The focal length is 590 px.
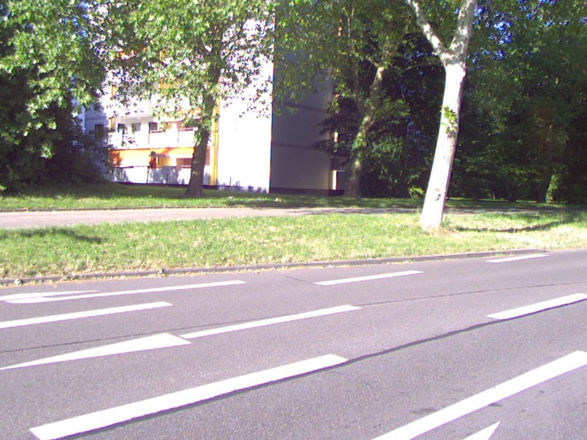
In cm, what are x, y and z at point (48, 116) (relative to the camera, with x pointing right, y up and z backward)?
(-773, 312, -1763)

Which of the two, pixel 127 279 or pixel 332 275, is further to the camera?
pixel 332 275

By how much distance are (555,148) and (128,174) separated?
1296 inches

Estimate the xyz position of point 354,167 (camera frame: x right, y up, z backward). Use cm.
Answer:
(307, 261, -3058)

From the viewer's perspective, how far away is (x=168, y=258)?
1047 centimetres

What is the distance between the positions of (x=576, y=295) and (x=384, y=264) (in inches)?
148

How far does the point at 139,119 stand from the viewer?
50006 millimetres

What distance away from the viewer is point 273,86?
128 ft

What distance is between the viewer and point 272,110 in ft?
128

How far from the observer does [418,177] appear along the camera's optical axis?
115 feet

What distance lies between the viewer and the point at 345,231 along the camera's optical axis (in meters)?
15.1

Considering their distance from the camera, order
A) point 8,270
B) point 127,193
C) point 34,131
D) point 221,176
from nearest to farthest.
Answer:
point 8,270 < point 34,131 < point 127,193 < point 221,176

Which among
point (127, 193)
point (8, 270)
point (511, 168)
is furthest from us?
point (511, 168)

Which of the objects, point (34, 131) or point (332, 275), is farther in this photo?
point (34, 131)

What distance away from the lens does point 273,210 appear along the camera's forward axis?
61.5ft

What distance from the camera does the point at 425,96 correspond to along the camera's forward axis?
3773 centimetres

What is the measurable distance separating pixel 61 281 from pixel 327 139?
1134 inches

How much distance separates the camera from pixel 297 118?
135ft

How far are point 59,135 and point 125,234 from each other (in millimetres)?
10693

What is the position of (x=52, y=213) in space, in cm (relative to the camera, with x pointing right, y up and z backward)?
(-639, 16, -1498)

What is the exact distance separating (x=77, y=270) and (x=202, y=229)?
4.19 m

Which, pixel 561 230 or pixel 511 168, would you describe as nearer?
pixel 561 230

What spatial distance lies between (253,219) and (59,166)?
30.4 ft
